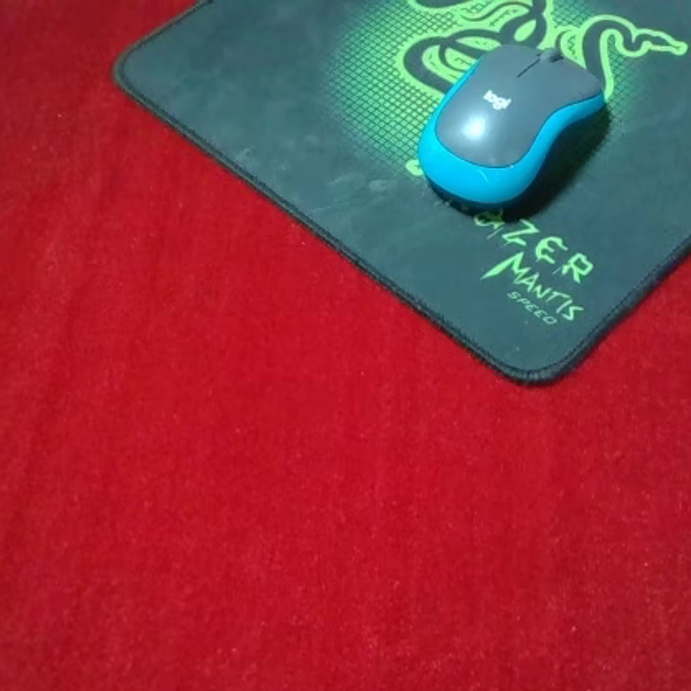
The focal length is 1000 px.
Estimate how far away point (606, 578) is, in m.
0.36
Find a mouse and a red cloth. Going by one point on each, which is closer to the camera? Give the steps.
Mouse: at (487, 141), depth ≈ 41.9 cm
Red cloth: at (256, 540), depth ≈ 37.0 cm
Depths: 37.0 < 41.9
Closer to the camera: red cloth
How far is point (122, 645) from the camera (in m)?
0.35
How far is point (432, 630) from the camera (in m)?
0.35
